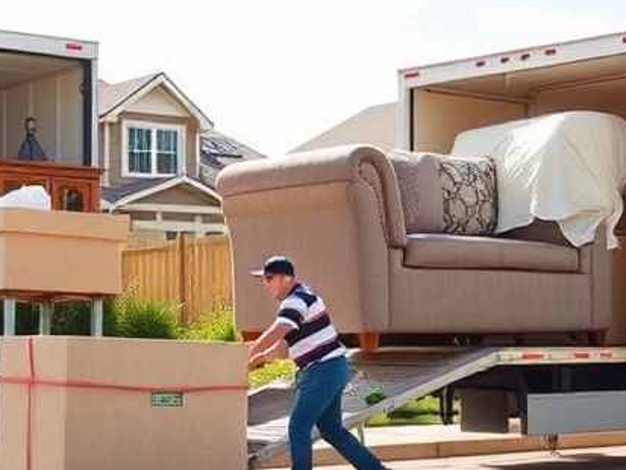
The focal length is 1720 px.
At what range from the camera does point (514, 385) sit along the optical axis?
48.5 ft

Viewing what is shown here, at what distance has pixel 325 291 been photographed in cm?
1392

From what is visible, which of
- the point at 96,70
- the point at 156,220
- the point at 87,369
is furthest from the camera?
the point at 156,220

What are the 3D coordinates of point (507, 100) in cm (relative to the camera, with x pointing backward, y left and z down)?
(-1733, -196, -135)

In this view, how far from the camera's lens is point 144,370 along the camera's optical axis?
1126cm

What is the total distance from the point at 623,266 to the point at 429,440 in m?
2.78

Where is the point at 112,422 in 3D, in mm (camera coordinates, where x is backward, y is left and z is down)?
(-11069, 1283, 1201)

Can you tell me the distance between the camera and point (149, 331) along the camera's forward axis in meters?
22.9

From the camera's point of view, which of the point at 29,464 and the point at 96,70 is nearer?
the point at 29,464

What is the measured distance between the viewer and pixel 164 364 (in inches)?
447

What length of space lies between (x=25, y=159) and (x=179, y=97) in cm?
1520

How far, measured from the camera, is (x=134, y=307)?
23.4 meters

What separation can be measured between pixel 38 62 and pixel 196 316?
5.71 meters

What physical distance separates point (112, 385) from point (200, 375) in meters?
0.70

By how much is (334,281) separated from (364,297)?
0.37m

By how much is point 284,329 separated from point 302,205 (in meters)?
2.32

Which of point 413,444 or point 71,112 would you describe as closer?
point 413,444

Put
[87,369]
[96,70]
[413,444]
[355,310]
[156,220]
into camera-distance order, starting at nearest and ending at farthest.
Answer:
[87,369] → [355,310] → [413,444] → [96,70] → [156,220]

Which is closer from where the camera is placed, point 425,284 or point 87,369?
point 87,369

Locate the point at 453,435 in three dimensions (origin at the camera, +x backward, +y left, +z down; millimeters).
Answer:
(-17808, -1458, 2078)

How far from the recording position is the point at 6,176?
2516 centimetres

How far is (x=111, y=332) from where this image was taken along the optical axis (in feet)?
72.8

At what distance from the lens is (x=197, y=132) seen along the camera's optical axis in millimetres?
41961
